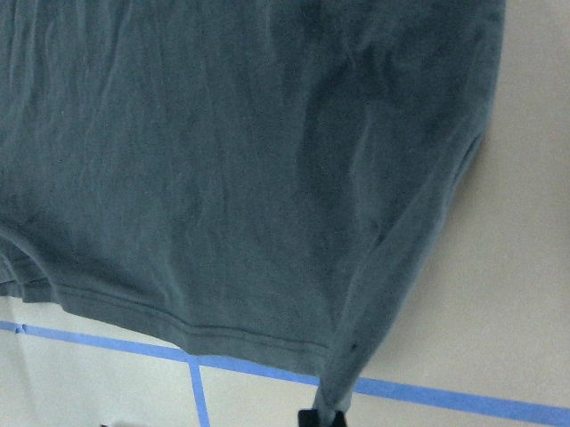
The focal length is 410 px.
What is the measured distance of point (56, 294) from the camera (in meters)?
0.343

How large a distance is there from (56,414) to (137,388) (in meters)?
0.150

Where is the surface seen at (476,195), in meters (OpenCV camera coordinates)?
(0.087, -0.008, 0.187)

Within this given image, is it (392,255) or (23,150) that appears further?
(23,150)

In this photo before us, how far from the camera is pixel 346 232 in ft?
0.724

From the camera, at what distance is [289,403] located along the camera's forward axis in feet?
0.869

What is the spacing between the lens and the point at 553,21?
0.533ft

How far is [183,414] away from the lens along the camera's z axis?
1.050ft

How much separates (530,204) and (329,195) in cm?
9.4

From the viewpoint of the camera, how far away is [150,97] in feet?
0.888

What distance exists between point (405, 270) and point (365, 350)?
0.041m

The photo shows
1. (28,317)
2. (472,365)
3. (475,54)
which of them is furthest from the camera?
(28,317)

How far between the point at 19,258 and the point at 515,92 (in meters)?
0.409

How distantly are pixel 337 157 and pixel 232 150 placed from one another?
67 millimetres

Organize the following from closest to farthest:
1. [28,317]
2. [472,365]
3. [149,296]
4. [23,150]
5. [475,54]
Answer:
[475,54], [472,365], [149,296], [23,150], [28,317]

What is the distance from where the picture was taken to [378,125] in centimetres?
20.2

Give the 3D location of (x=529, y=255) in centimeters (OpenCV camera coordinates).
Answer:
(10.7, 1.9, 18.1)

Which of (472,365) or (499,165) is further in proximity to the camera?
(472,365)

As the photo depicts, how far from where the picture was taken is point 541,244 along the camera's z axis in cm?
17.8

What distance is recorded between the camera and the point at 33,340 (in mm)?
417

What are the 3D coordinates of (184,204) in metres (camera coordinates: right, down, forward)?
(-0.067, -0.005, 0.272)

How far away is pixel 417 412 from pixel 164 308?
0.183 m

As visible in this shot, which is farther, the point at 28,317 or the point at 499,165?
the point at 28,317
